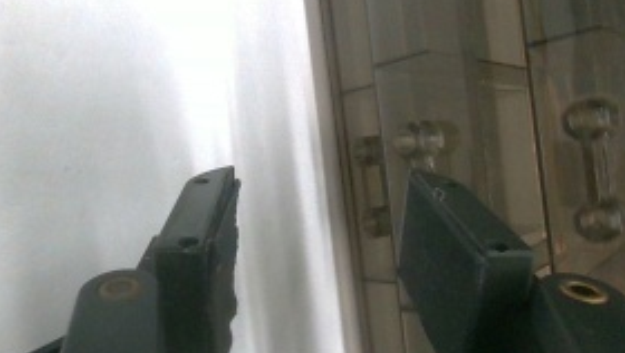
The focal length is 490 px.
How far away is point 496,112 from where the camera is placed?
0.482 ft

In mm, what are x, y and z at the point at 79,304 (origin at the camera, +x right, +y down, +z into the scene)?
(-33, 18, 65)

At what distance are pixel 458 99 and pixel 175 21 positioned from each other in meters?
0.09

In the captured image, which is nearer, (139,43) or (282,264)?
(139,43)

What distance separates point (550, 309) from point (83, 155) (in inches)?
4.18

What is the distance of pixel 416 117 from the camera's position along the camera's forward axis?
162 mm

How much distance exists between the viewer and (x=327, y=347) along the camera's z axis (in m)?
0.18

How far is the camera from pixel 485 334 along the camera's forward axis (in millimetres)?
77

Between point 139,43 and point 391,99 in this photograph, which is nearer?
point 139,43

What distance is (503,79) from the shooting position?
0.476ft

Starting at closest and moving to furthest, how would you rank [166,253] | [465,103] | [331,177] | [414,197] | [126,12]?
[166,253], [414,197], [126,12], [465,103], [331,177]

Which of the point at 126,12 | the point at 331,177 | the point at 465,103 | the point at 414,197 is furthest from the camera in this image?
the point at 331,177

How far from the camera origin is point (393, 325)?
0.18 meters

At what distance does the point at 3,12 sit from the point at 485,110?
0.431 feet

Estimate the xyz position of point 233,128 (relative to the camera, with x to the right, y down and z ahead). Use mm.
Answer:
(-25, -15, 153)

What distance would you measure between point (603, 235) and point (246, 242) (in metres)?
0.10

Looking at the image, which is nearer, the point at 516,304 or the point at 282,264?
the point at 516,304

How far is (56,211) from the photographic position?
0.11m

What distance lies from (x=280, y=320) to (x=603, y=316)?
4.37 inches

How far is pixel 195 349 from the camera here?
0.08m

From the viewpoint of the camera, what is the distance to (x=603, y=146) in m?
0.13

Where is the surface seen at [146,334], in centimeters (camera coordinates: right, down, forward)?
(-2.1, 2.0, 6.0)

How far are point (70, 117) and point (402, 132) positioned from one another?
0.338 ft
